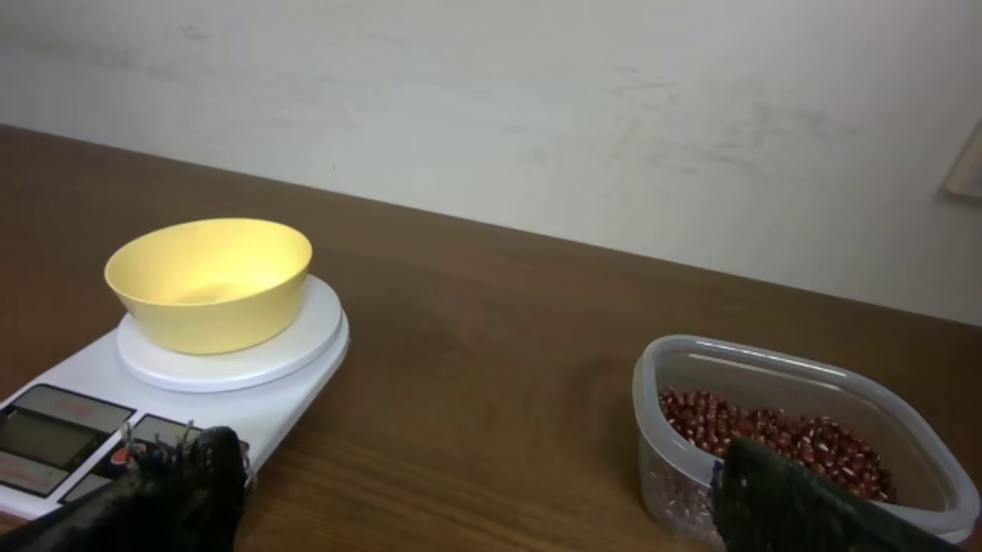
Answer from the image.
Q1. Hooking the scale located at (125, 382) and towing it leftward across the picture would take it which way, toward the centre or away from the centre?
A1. away from the centre

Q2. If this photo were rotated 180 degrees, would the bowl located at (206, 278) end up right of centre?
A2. yes

